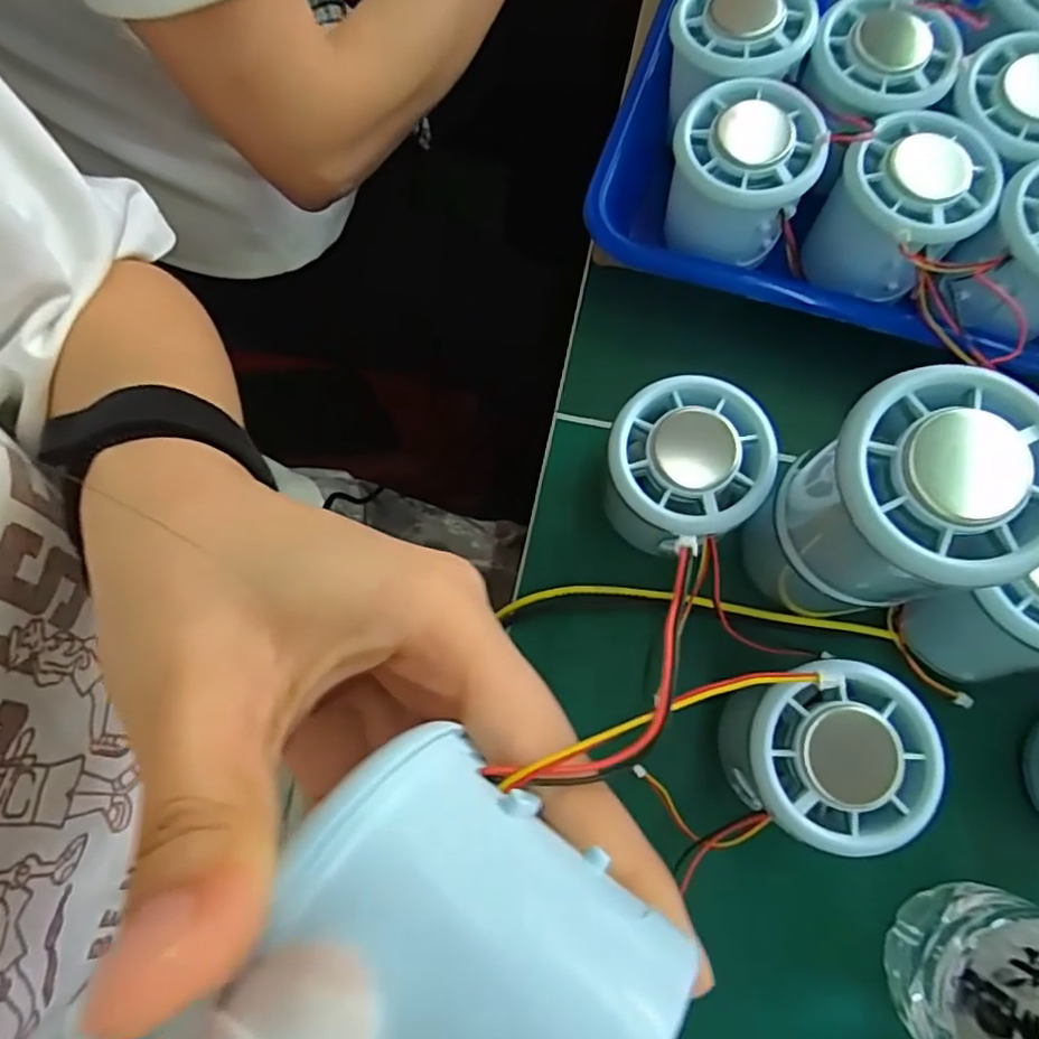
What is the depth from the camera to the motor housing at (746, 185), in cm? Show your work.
Edge pixels: (746, 79), (746, 267)
Physical size across the view: about 7.7 cm
Size in pixels = 267 - 79 = 188 px
Focal length: about 690 px
Depth = focal length * physical size / size in pixels = 690 * 7.7 / 188 = 28.3 cm
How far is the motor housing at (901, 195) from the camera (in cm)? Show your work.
Edge pixels: (810, 284), (978, 132)
Physical size across the view: about 9.0 cm
Size in pixels = sqrt((978 - 810)^2 + (284 - 132)^2) = 227 px
Depth = focal length * physical size / size in pixels = 690 * 9.0 / 227 = 27.4 cm
